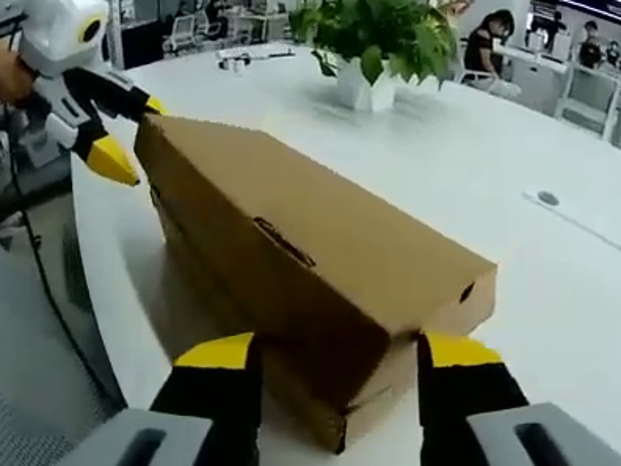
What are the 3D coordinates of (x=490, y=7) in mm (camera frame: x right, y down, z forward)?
(2824, -3526, 3757)

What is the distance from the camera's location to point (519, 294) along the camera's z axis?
29.9 cm

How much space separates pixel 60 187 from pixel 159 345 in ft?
7.591

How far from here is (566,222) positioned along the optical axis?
0.388m

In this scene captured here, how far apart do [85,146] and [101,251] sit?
0.660ft

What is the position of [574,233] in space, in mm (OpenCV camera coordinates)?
(379, 13, 368)

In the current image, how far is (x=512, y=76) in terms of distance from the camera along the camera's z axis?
2.362m

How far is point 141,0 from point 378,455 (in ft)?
22.540

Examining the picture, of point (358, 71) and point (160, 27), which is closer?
point (358, 71)

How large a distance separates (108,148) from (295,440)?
246 mm

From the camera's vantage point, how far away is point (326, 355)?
112 mm

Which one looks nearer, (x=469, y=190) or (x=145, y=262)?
(x=145, y=262)

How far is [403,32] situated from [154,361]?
0.673 m

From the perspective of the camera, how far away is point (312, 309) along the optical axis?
119mm

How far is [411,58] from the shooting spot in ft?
1.905

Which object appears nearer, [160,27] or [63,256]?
[63,256]

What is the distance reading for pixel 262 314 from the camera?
143 mm

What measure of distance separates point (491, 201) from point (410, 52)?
1.165ft

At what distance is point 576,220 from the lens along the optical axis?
0.389 metres

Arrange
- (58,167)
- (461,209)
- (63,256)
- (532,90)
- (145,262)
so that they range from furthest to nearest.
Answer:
(532,90)
(58,167)
(63,256)
(461,209)
(145,262)

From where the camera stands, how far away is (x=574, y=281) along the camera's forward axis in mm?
300

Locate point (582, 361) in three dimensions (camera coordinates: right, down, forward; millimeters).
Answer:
(255, 137, 221)

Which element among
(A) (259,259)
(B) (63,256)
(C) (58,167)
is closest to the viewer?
(A) (259,259)
